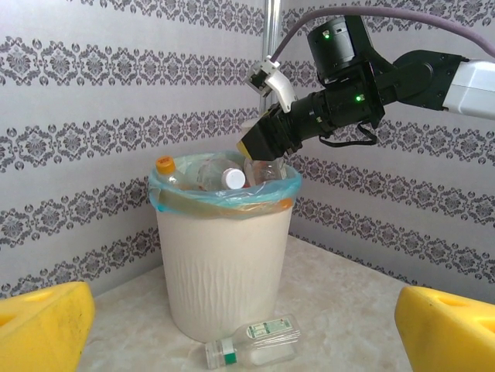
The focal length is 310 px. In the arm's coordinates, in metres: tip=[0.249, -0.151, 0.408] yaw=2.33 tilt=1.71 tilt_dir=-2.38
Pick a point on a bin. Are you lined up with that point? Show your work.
Bin: at (224, 263)
Going straight down, the gripper lands: below the image
Error right in the image ~ -0.027 m
Error up in the image ~ 0.337 m
Image right, in the arm's axes = (cos(yaw), sin(yaw)) = (cos(2.33), sin(2.33)) = (-0.688, 0.725)
Image up, in the arm's axes = (-sin(yaw), cos(yaw)) = (-0.725, -0.688)
Move = error right * image right + error up * image up = -0.027 * (-0.688, 0.725) + 0.337 * (-0.725, -0.688) = (-0.226, -0.251) m
Target = tip + move = (0.249, -0.151) + (-0.226, -0.251) = (0.023, -0.402) m
Length of the move = sqrt((-0.226)**2 + (-0.251)**2) = 0.338 m
Lined up (within 0.02 m)? 0.338 >= 0.02, so no
